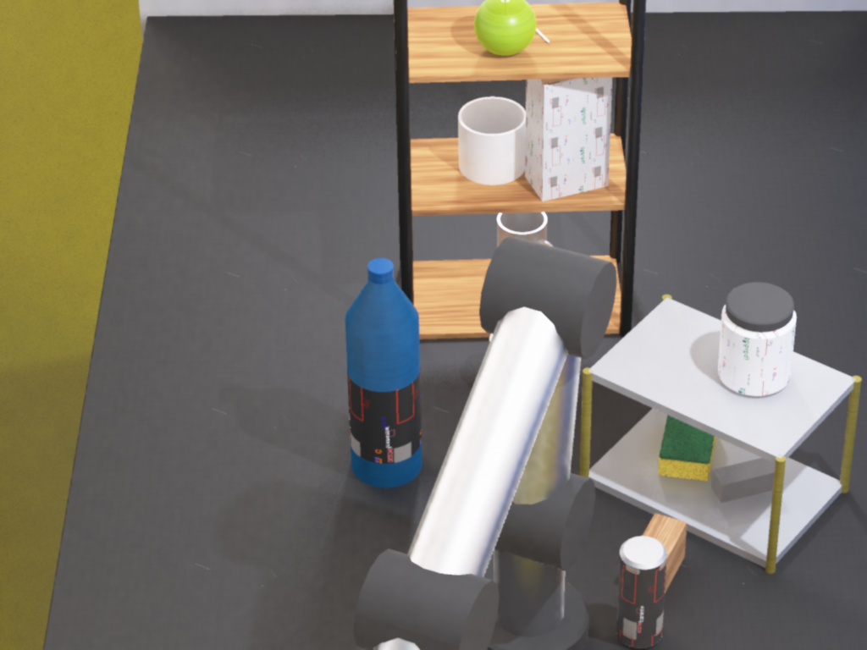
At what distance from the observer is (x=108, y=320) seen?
139.24 inches

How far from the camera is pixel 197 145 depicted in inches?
151.54

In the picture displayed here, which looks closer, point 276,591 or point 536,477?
point 536,477

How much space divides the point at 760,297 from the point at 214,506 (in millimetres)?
713

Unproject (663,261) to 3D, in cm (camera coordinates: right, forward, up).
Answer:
(31.3, 362.1, 8.6)

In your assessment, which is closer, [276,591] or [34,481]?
[276,591]

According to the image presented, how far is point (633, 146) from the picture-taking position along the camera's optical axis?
3.305m

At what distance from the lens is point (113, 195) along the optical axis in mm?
4880

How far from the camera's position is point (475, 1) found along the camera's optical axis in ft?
13.457

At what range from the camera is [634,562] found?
2.975 metres

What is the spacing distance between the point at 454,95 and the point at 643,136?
11.64 inches

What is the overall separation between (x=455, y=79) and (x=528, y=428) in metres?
0.652

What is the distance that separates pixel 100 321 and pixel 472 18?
651mm

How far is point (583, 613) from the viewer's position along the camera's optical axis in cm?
305.3

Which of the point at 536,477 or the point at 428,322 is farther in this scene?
the point at 428,322

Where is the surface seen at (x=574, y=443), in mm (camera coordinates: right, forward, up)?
(177, 3335, -148)

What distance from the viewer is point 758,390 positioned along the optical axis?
311.4 cm
